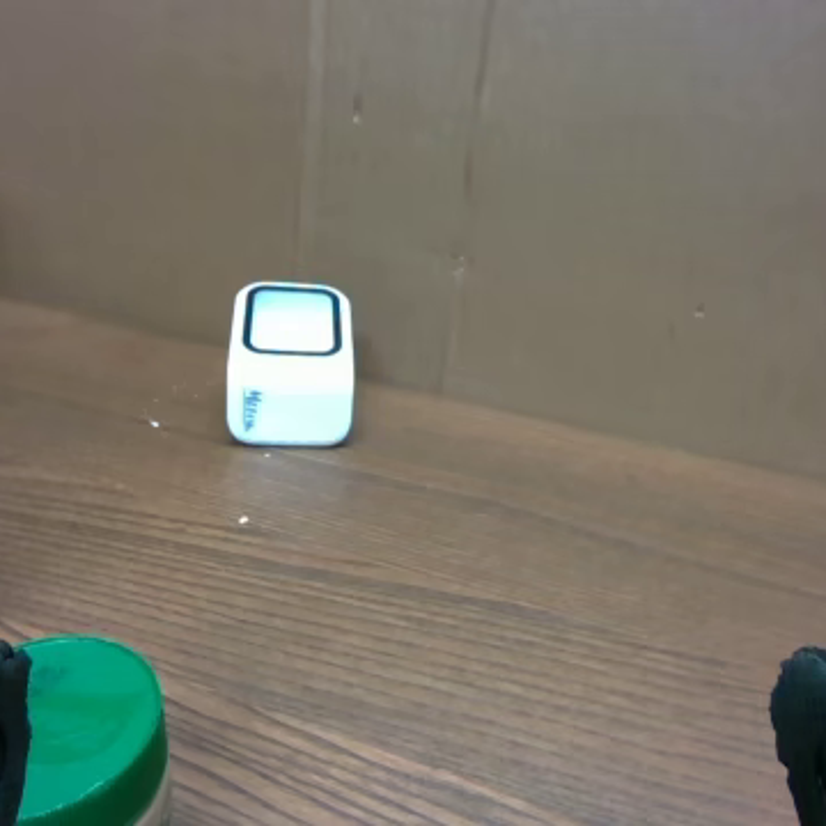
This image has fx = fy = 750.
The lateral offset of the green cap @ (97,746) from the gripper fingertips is 90 millimetres to the left.
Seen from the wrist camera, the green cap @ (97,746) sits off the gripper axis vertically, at 99 millimetres down.
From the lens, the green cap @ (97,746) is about 205 millimetres away.
